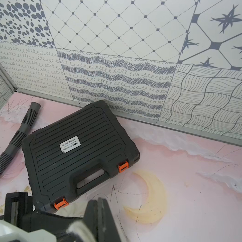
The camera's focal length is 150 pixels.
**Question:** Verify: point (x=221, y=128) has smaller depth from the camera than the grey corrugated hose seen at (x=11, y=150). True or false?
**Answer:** False.

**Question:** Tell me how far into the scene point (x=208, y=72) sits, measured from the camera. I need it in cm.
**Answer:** It's 47.7 centimeters away.

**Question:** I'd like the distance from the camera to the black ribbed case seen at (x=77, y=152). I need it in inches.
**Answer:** I'd say 20.3 inches.

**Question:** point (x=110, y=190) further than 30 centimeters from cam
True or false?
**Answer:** True.

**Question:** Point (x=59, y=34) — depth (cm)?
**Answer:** Around 48.7 centimeters.

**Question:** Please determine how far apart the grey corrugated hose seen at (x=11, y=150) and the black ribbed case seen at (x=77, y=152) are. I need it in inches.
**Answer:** I get 11.4 inches.

